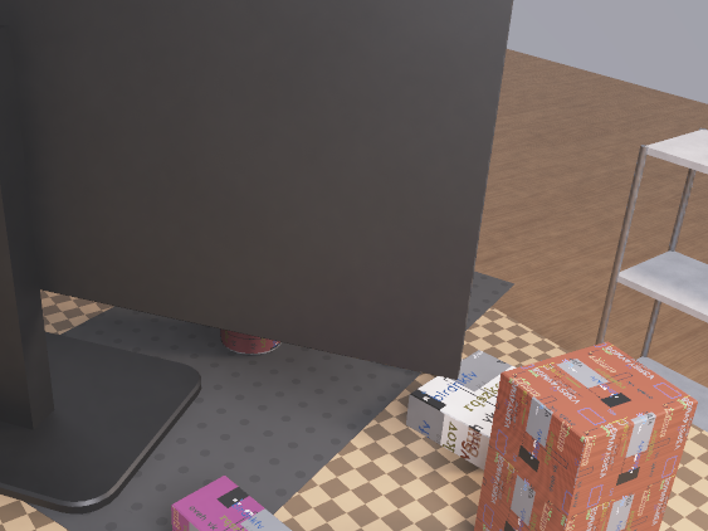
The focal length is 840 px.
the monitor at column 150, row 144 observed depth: 0.481 meters
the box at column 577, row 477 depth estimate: 0.421 meters
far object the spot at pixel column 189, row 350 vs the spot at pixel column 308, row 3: The spot at pixel column 189, row 350
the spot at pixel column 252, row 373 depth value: 0.670 meters
